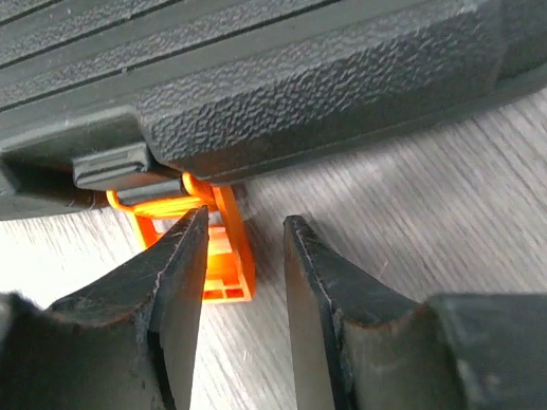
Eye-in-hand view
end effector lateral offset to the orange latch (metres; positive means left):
0.005
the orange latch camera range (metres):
0.151
